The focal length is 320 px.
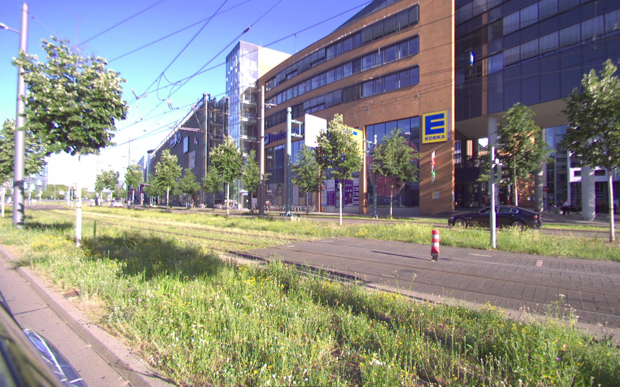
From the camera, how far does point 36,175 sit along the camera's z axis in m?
16.7

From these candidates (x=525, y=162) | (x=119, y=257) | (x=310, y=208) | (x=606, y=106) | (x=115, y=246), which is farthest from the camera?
(x=310, y=208)

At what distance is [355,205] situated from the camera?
130 feet

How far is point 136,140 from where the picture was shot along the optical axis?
22.5 m

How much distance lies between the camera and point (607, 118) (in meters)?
11.5

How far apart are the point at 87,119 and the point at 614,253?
15.1 m

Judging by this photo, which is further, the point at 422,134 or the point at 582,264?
the point at 422,134

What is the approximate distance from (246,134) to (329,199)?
28.1 meters

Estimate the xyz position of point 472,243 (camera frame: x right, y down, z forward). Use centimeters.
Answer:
(592, 177, 1140)

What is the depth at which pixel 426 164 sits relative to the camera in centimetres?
3315

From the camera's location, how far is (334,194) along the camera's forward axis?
4238 centimetres

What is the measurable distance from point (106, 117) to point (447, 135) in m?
30.4

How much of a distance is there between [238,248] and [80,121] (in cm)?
588

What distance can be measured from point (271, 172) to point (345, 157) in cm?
3837

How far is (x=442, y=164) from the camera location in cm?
3216

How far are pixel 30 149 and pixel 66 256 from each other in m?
13.8

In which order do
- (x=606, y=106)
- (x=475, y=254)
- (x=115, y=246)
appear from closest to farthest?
(x=115, y=246) < (x=475, y=254) < (x=606, y=106)

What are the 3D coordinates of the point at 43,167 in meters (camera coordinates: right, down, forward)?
(-14.20, -1.34, 17.48)

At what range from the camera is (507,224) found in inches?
675

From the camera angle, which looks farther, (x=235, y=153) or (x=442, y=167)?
(x=442, y=167)

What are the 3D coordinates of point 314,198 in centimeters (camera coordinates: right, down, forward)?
(133, 77, 4516)

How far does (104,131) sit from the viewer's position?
8.45 m

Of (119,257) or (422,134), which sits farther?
(422,134)
